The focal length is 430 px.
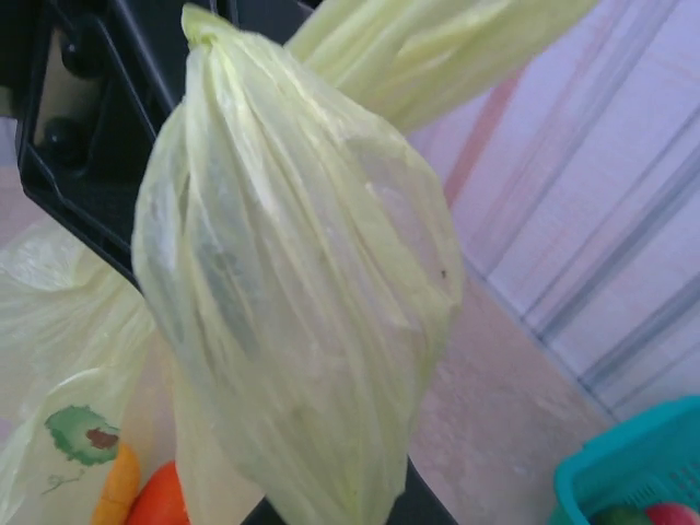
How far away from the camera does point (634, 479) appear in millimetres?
470

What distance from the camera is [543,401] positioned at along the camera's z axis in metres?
0.53

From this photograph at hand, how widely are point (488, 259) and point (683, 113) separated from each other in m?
0.31

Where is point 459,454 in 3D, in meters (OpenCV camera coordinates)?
(0.118, 0.203, 0.448)

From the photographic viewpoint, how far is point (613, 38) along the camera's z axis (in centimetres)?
49.1

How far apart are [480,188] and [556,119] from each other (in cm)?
15.3

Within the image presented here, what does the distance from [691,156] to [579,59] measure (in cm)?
17.5

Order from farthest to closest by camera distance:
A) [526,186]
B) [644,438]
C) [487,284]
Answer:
[487,284] → [526,186] → [644,438]

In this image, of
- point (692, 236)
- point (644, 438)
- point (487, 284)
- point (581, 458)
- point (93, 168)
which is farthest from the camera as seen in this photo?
point (487, 284)

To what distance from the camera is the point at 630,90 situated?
0.48 m

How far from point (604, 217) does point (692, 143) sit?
11.8 cm

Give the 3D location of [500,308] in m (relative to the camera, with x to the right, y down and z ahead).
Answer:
(0.227, 0.073, 0.638)

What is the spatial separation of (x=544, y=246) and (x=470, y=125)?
22.2 cm

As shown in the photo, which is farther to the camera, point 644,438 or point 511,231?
point 511,231

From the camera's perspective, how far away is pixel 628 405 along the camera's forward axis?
545mm

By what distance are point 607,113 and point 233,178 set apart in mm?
577

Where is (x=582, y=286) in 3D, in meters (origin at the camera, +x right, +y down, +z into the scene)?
(0.313, 0.035, 0.570)

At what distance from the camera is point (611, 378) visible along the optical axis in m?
0.56

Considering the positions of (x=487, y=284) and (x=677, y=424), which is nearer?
(x=677, y=424)

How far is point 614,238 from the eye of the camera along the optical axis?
528 mm

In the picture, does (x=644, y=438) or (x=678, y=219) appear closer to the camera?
(x=644, y=438)

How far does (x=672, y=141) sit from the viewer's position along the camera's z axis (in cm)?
46.1

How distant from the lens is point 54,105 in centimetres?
9.8
